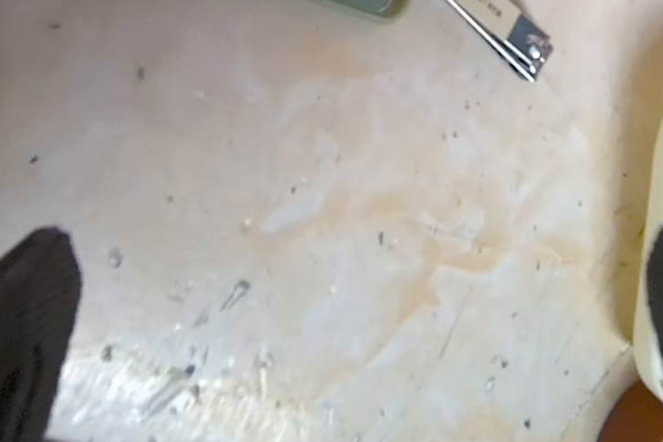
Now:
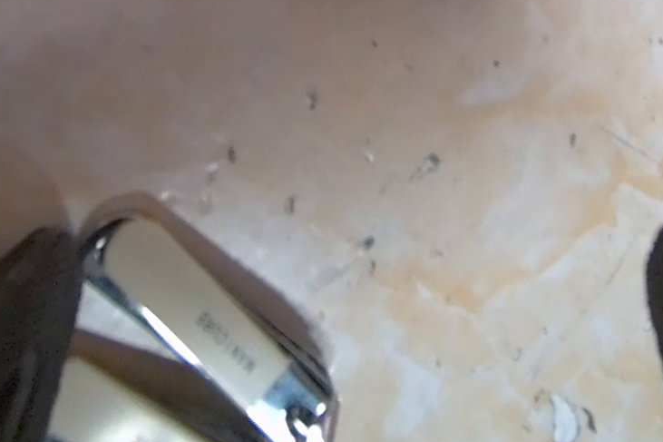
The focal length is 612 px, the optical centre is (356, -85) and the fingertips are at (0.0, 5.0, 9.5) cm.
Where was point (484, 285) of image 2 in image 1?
[313, 384]
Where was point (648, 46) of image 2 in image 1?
[442, 142]
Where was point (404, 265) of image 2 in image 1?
[229, 383]
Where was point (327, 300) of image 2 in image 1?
[155, 429]
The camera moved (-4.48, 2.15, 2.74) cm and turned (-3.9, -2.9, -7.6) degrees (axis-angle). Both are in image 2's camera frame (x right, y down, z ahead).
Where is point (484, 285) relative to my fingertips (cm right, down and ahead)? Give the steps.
Same point in image 1: (313, 384)
Lens distortion: small
Corrected for the turn = (313, 384) rotated by (3.9, 2.9, 7.6) degrees = (289, 312)
Disparity in x = 289 − 484 = -195 px
Pixels from centre = 289 − 356 = -67 px
Depth = (focal length × move right − pixels from centre × move ahead) / disparity = (612 × (-4.48) − (-67) × 2.74) / (-195) = (-2741.76 − (-183.58)) / (-195) = -2558.18 / (-195) = 13.1 cm
Right of the camera ≈ 2.7 cm
Down from the camera ≈ 7.4 cm
Offset = (right, down, depth) − fingertips = (2.7, 7.4, 13.1) − (0.0, 5.0, 9.5) = (2.7, 2.4, 3.6) cm
Between the fingers? no
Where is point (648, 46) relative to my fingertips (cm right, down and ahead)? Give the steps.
Same point in image 1: (442, 142)
Lens distortion: small
Corrected for the turn = (442, 142) rotated by (3.9, 2.9, 7.6) degrees = (444, 108)
Disparity in x = 444 − 648 = -204 px
Pixels from centre = 444 − 356 = 88 px
Depth = (focal length × move right − pixels from centre × move ahead) / disparity = (612 × (-4.48) − 88 × 2.74) / (-204) = (-2741.76 − 241.12) / (-204) = -2982.88 / (-204) = 14.6 cm
Right of the camera ≈ 6.9 cm
Down from the camera ≈ 2.9 cm
Offset = (right, down, depth) − fingertips = (6.9, 2.9, 14.6) − (0.0, 5.0, 9.5) = (6.9, -2.1, 5.1) cm
Between the fingers? no
